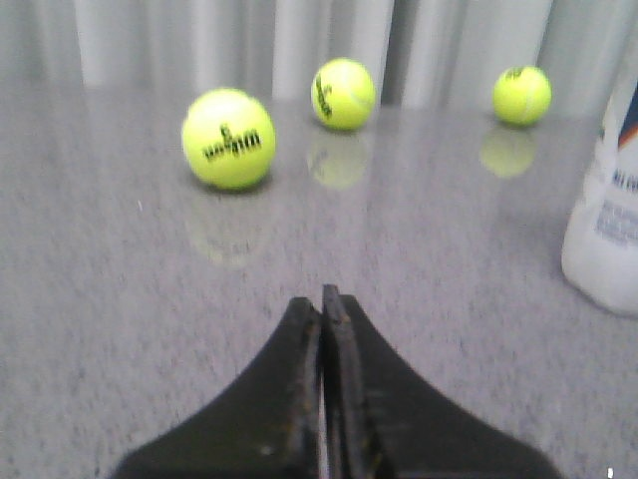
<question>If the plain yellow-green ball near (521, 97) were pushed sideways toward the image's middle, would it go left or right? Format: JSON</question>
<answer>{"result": "left"}</answer>
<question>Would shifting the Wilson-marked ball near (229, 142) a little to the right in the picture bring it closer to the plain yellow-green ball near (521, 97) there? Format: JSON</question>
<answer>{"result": "yes"}</answer>
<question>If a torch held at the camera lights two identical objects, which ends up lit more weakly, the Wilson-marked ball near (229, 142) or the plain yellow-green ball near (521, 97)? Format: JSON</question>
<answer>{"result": "the plain yellow-green ball"}</answer>
